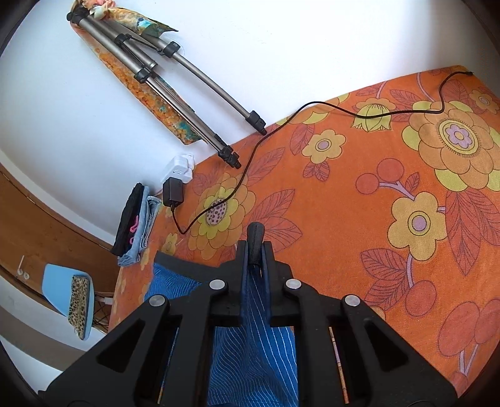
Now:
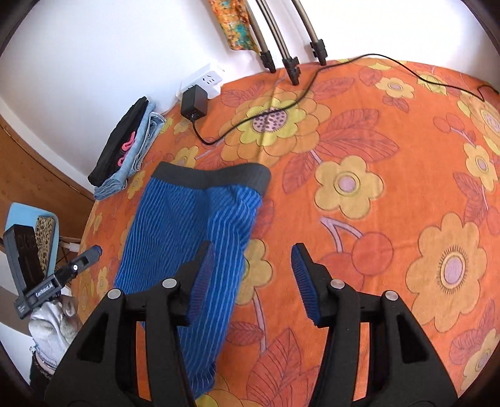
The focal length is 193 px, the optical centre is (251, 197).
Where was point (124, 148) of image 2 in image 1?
[131, 230]
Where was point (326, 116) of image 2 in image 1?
[251, 206]
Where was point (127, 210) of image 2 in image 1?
[141, 279]
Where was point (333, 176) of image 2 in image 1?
hidden
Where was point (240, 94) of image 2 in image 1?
[203, 180]
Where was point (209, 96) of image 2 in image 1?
[185, 181]
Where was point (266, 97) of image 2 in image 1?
[217, 185]
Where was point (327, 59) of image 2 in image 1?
[267, 125]
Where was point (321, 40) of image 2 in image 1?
[253, 112]
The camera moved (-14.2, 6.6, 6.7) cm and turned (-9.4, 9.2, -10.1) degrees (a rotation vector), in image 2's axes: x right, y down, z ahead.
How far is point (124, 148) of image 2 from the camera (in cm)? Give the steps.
Same point in image 1: (131, 230)
Lens distortion: too large to triangulate
Depth ≈ 36.3 cm
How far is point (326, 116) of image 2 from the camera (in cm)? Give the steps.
Same point in image 1: (251, 206)
Lens distortion: too large to triangulate
Depth ≈ 22.0 cm
